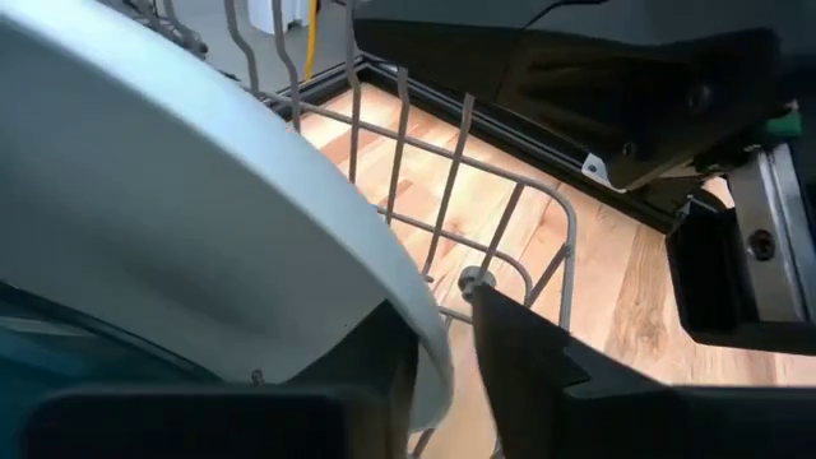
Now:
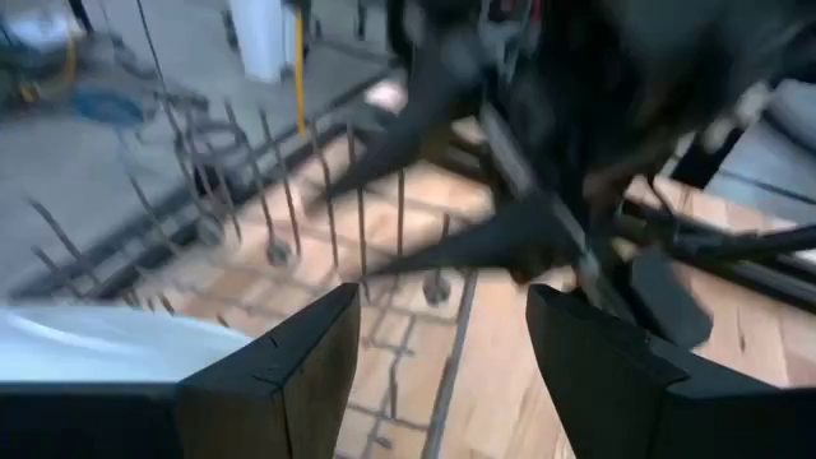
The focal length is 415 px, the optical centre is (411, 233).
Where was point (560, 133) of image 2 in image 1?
moved
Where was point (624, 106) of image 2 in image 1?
moved
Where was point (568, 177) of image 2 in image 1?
moved
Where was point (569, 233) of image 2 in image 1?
moved
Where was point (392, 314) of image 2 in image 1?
hidden
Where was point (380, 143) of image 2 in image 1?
moved
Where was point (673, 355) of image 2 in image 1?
on the gripper
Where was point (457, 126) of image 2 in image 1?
moved
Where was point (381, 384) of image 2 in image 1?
hidden
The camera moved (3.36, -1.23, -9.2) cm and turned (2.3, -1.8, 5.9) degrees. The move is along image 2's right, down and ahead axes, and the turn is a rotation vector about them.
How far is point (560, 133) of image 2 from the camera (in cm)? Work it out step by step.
Match in image 1: it moved, so can't triangulate
Depth ≈ 14.7 cm
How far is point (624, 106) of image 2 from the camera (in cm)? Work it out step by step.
Match in image 1: it moved, so can't triangulate
Depth ≈ 13.6 cm
